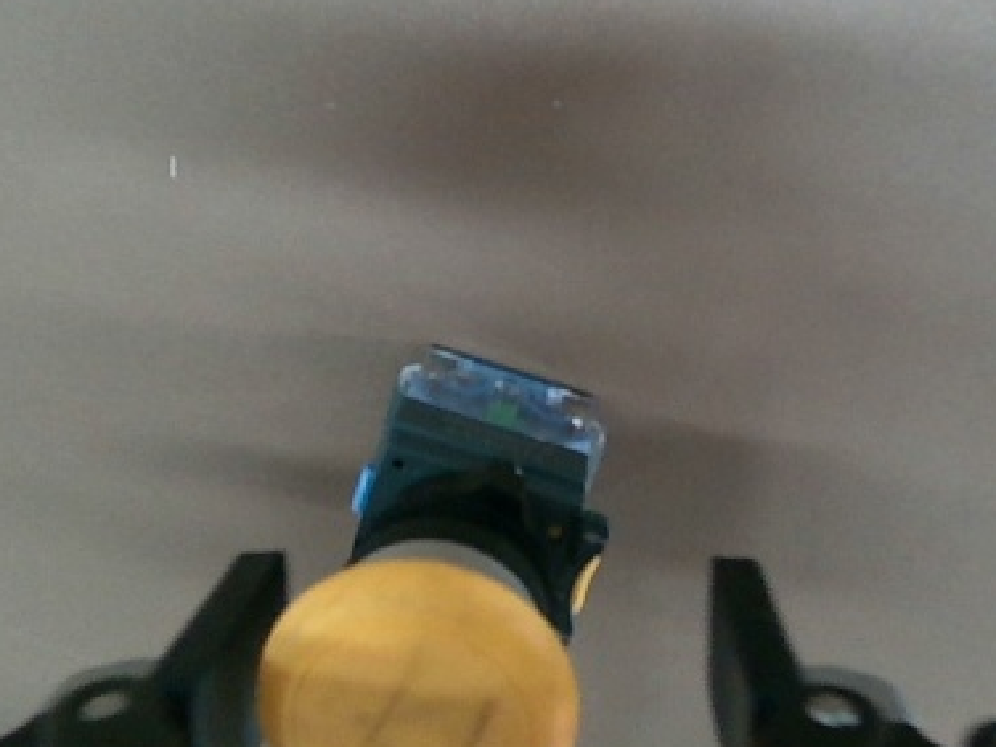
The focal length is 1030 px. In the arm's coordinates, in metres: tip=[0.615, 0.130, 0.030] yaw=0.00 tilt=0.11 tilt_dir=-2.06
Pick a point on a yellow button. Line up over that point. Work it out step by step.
Yellow button: pixel (417, 682)
Spot straight below the gripper: (506, 607)
Gap right in the image ≈ -0.005 m
Gap up in the image ≈ 0.020 m, after correcting for the viewing angle (in raw pixels, the point is below the landing spot)
Image right, in the arm's axes = (cos(yaw), sin(yaw)) = (cos(0.00), sin(0.00)) = (1.000, 0.000)
Image up, in the arm's axes = (-sin(yaw), cos(yaw)) = (0.000, 1.000)
Move = gap right × image right + gap up × image up = -0.005 × (1.000, 0.000) + 0.020 × (0.000, 1.000) = (-0.005, 0.020) m
Goal = tip + move = (0.615, 0.130) + (-0.005, 0.020) = (0.610, 0.150) m
Length of the move = √((-0.005)² + 0.020²) = 0.021 m
Lined up already (within 0.02 m)? 0.021 ≥ 0.02, so no
